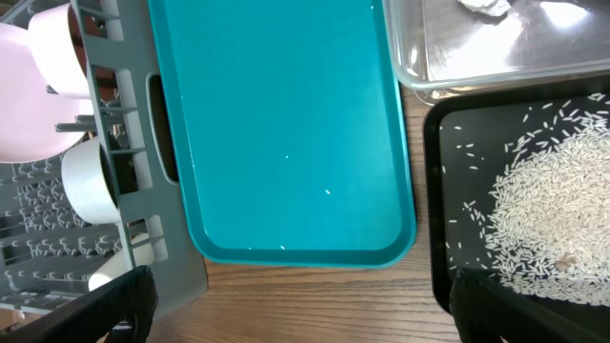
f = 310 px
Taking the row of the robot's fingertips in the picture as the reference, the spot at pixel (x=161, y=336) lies below it.
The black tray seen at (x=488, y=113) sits 24.7 cm from the gripper's fingertips.
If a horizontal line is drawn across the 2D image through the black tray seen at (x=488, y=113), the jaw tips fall below it.
